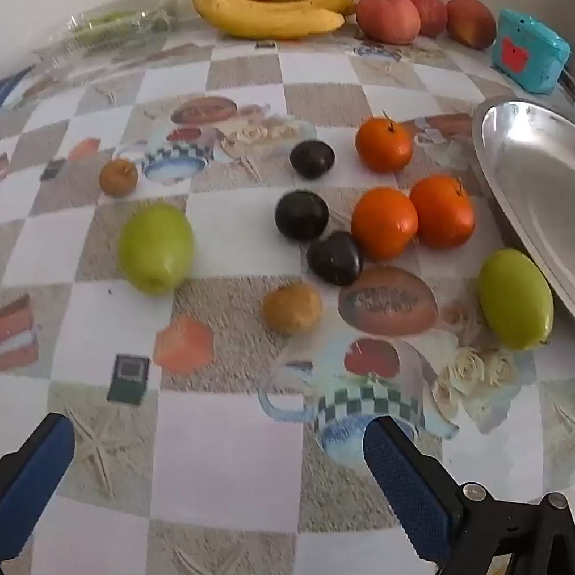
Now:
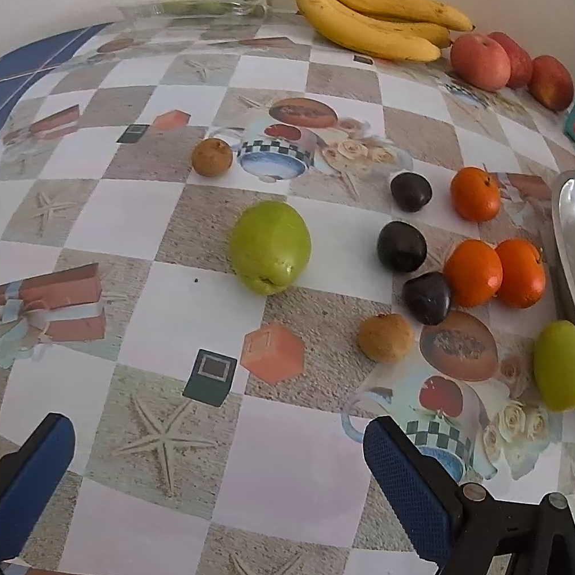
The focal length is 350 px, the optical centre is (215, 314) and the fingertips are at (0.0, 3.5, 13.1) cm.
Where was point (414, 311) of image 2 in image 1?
[323, 276]
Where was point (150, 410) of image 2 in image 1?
[82, 419]
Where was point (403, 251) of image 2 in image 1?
[300, 218]
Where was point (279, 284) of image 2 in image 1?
[167, 281]
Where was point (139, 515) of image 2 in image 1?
[87, 518]
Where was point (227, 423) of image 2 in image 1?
[148, 419]
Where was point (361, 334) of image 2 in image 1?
[266, 310]
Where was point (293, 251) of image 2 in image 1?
[173, 248]
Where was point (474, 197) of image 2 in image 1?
[380, 147]
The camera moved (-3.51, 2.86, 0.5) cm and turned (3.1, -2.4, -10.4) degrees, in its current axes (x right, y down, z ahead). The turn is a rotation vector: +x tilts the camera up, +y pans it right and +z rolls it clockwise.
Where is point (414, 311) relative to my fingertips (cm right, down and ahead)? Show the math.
In image 1: (323, 276)
Lens distortion: too large to triangulate
Depth by eye ≈ 15.4 cm
Right of the camera ≈ 9.9 cm
Down from the camera ≈ -0.1 cm
Offset = (right, down, depth) - fingertips = (9.9, -0.1, 15.4) - (0.0, 3.5, 13.1) = (9.9, -3.6, 2.3) cm
Between the fingers? no
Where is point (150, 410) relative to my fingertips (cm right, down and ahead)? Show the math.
In image 1: (82, 419)
Lens distortion: too large to triangulate
Depth by eye ≈ 16.2 cm
Right of the camera ≈ -3.1 cm
Down from the camera ≈ 4.6 cm
Offset = (right, down, depth) - fingertips = (-3.1, 4.6, 16.2) - (0.0, 3.5, 13.1) = (-3.1, 1.1, 3.1) cm
Between the fingers? no
